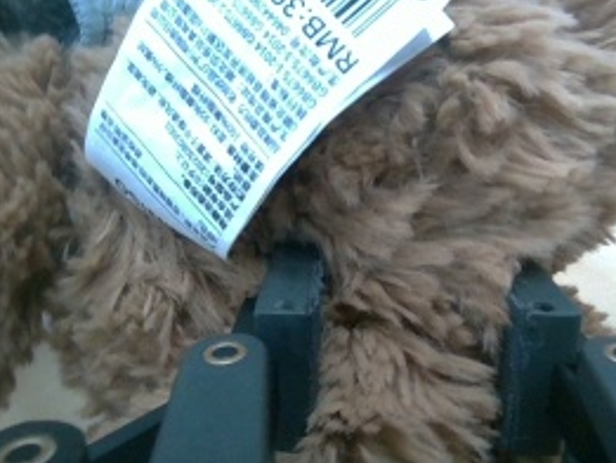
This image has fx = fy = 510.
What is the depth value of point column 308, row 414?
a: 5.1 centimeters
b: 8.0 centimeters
b
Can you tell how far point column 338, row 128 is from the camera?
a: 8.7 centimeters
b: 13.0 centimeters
a
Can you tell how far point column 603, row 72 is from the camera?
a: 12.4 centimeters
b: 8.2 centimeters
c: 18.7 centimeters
b
